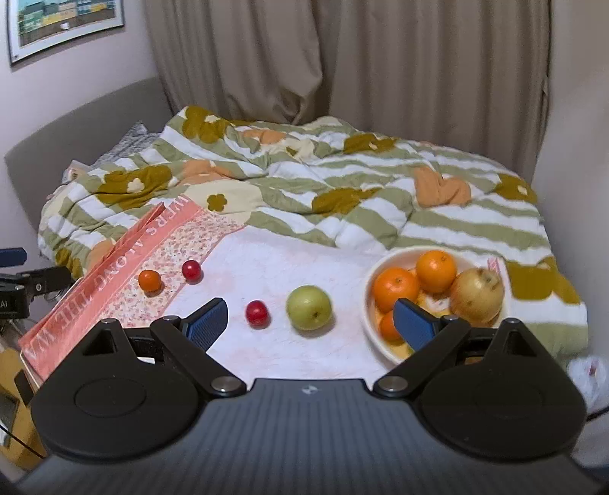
Between the red fruit at column 257, row 313 and the spot at pixel column 115, row 45, the more distant from the lens is the spot at pixel column 115, row 45.
Seen from the camera, the green apple at column 309, row 307 lies at a depth of 12.3 inches.
The spot at pixel column 362, row 229 lies at roughly 27.4 inches from the camera.
The range offset of the spot at pixel column 171, row 75 beyond the yellowish apple at column 478, row 294 is 44.1 inches.
